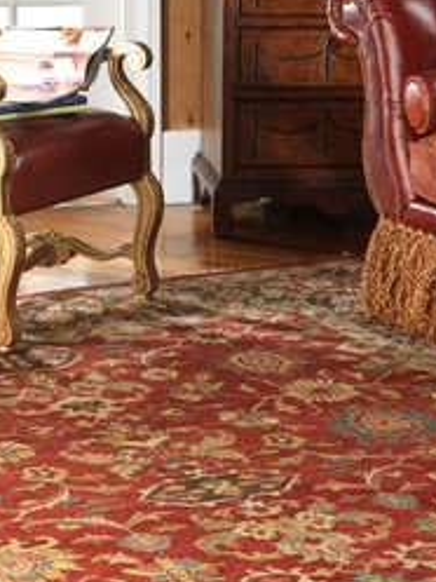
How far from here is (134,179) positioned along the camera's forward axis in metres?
5.19

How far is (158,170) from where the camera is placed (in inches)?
260

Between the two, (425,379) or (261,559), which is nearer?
(261,559)

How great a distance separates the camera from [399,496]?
147 inches

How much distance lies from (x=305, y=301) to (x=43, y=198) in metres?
0.86

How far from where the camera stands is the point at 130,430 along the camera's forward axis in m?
4.13

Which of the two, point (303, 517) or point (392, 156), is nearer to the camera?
point (303, 517)

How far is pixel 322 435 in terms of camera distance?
4111 mm

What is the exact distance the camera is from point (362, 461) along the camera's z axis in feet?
12.9

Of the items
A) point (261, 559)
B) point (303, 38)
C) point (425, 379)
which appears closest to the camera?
point (261, 559)

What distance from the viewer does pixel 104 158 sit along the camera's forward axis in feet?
16.4

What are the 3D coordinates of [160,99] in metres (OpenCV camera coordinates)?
(-0.20, -0.66, 6.54)

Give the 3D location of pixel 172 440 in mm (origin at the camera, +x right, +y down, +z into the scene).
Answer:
(-100, 325, 4069)

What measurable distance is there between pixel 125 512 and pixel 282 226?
2.73m

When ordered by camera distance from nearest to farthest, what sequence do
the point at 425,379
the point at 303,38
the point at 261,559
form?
the point at 261,559
the point at 425,379
the point at 303,38

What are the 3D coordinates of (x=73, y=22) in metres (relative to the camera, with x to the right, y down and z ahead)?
(-0.50, -0.92, 6.55)

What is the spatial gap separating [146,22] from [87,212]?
68 centimetres

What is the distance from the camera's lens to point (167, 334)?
491 centimetres

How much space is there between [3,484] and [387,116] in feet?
5.54

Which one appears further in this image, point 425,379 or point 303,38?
point 303,38

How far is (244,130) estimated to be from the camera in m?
5.91

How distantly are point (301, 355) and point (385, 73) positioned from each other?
31.8 inches

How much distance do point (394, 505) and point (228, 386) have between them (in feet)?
2.88
